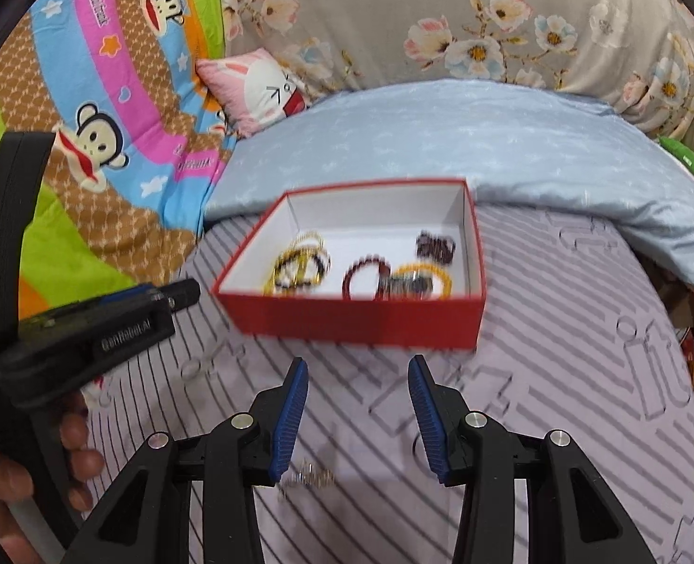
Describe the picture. A black gripper with blue-lined fingers reaches over a striped bed sheet toward a small shiny item, with an open red and white box of bracelets and accessories behind it.
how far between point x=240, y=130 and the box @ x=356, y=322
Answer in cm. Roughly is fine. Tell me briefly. About 86 centimeters, straight-line.
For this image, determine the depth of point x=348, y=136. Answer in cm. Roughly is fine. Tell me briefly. I'd estimate 58 centimeters.
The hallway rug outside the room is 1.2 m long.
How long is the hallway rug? The hallway rug is 1.2 m long.
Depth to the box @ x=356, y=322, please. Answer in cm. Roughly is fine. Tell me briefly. It's about 22 centimeters away.
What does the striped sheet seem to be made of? Fabric
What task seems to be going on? Putting jewelry in a box
